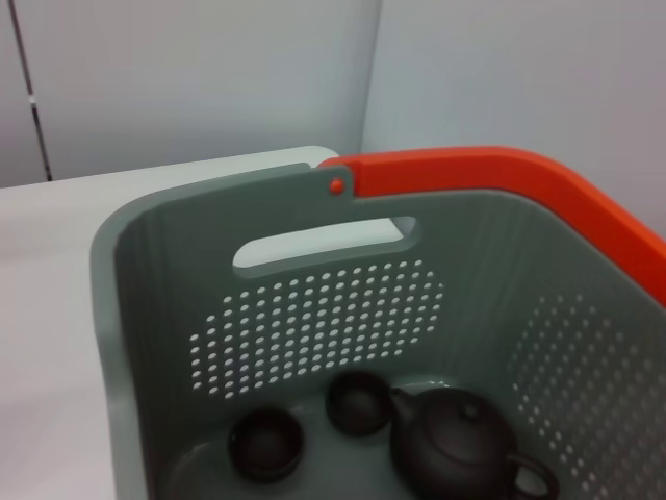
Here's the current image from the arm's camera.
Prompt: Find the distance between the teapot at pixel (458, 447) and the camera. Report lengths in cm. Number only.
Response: 38.7

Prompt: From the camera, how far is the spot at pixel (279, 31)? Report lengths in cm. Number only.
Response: 63.7

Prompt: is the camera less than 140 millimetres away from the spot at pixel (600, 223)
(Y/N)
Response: N

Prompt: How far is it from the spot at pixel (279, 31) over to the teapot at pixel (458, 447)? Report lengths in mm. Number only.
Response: 443

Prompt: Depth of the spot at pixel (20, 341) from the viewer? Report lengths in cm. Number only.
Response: 47.1

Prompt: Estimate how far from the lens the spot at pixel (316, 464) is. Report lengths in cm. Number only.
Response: 41.5

